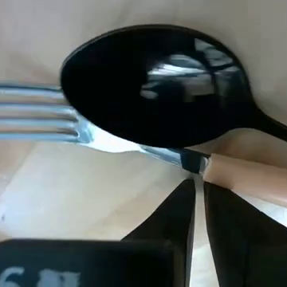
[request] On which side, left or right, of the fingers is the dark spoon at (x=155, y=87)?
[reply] Left
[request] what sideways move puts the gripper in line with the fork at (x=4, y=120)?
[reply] Left by 7 centimetres
